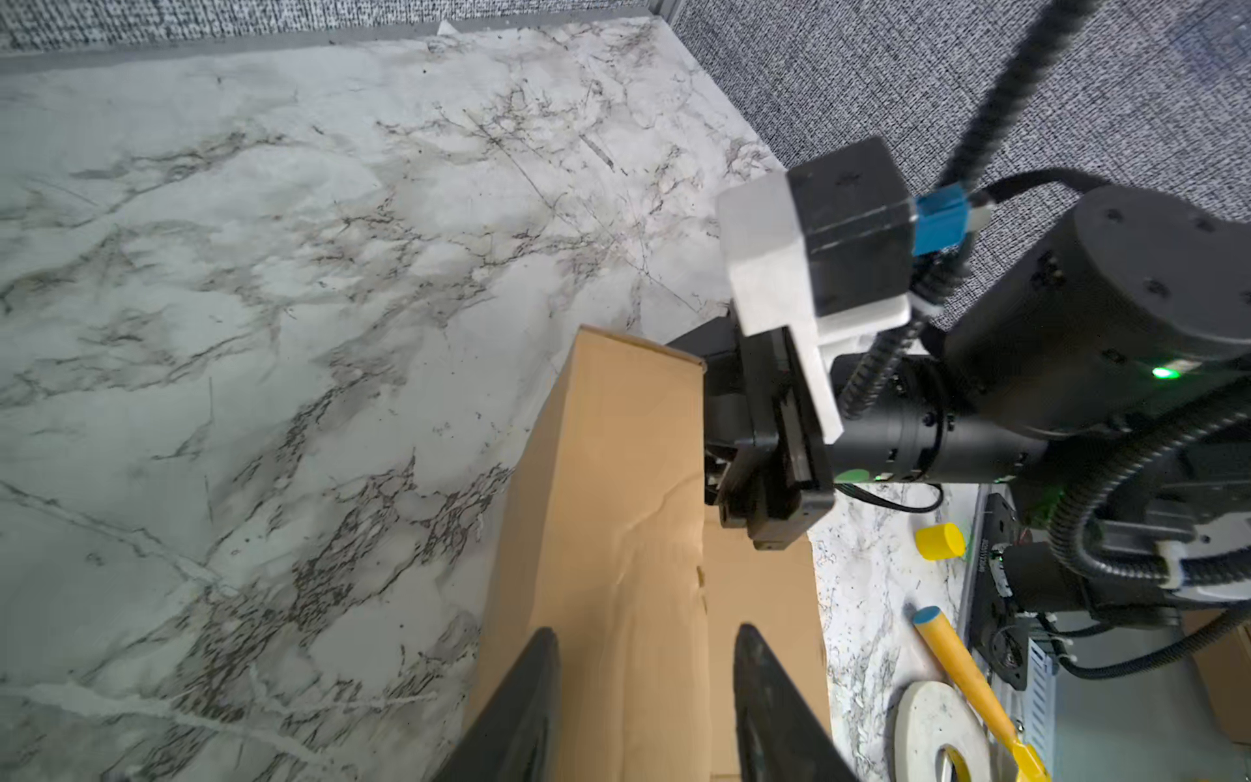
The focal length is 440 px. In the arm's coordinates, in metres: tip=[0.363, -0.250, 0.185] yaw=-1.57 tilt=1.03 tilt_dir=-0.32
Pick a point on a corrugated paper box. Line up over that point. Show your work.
Corrugated paper box: at (645, 584)
Spot straight below the gripper: (600, 655)
Offset right in the picture ≈ 0.013 m
Offset up in the picture ≈ 0.016 m
Picture right, in the arm's axes = (cos(yaw), sin(yaw)) = (cos(-1.57), sin(-1.57)) = (0.001, -1.000)
Picture up, in the arm's axes = (-sin(yaw), cos(yaw)) = (1.000, 0.001)
Move = offset right * picture right + offset up * picture up = 0.013 * (0.001, -1.000) + 0.016 * (1.000, 0.001) = (0.016, -0.013) m
Target = tip + move = (0.363, -0.250) + (0.016, -0.013) = (0.379, -0.263) m
Length of the move = sqrt(0.016^2 + (-0.013)^2) = 0.021 m
Lined up already (within 0.02 m)? 0.021 >= 0.02, so no
